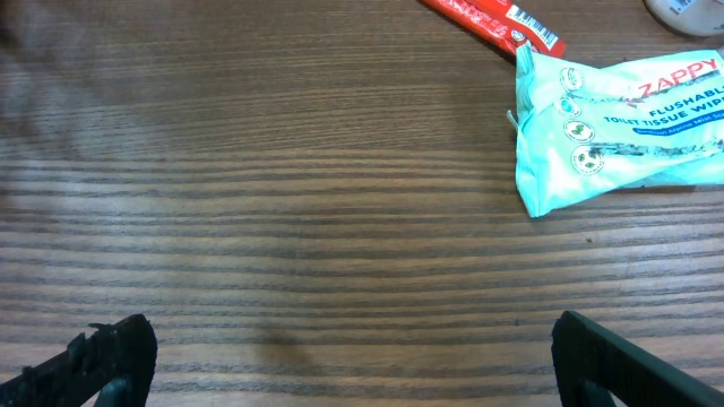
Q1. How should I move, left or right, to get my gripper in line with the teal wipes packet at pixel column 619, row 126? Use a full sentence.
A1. With respect to the fingers, the teal wipes packet at pixel column 619, row 126 is located on the right.

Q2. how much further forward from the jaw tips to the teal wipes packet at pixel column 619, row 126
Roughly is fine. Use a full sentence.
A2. The along-axis distance from the fingertips to the teal wipes packet at pixel column 619, row 126 works out to 0.10 metres.

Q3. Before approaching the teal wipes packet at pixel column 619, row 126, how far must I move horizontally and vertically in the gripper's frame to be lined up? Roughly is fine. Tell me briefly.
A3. Move 0.12 metres to the right and 0.03 metres up.

